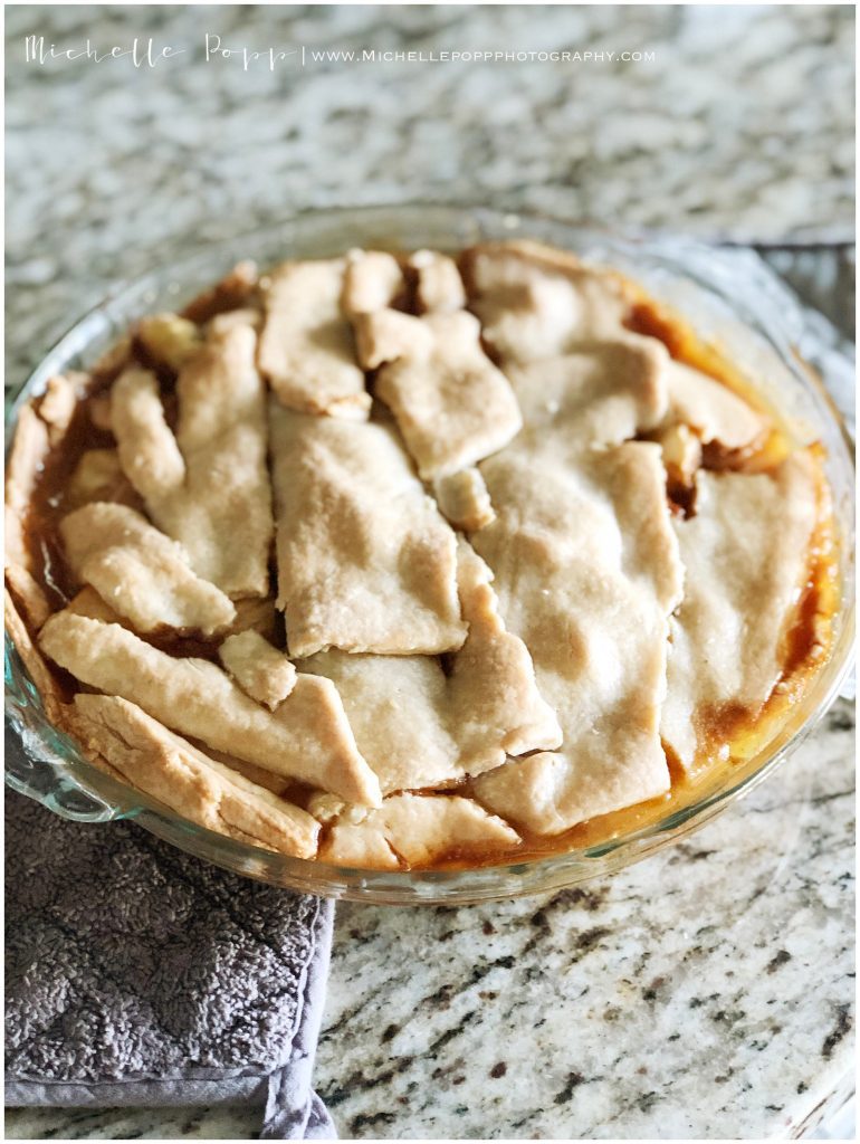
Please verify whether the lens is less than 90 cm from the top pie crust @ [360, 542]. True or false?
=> true
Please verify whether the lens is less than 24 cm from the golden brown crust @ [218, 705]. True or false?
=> false
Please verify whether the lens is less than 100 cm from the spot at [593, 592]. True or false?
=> true
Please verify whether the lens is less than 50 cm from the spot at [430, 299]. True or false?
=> false
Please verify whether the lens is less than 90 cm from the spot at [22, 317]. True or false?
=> true
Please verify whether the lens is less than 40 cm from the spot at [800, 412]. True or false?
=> false
